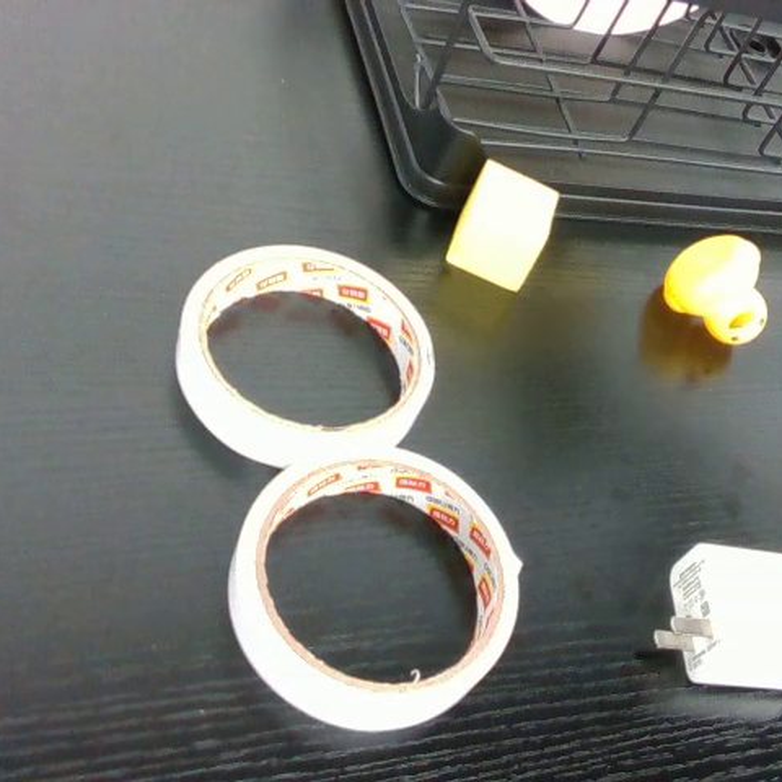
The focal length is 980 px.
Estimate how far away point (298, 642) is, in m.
0.33
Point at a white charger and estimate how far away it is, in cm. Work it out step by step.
Position in the image: (748, 616)
Opposite edges: (730, 686), (749, 549)
Span in pixels = sqrt((749 - 730)^2 + (686 - 549)^2) = 138 px
Real span ≈ 5.2 cm
Depth = focal length * real span / span in pixels = 980 * 5.2 / 138 = 36.9 cm
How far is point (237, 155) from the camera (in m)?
0.46
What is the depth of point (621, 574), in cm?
39.2
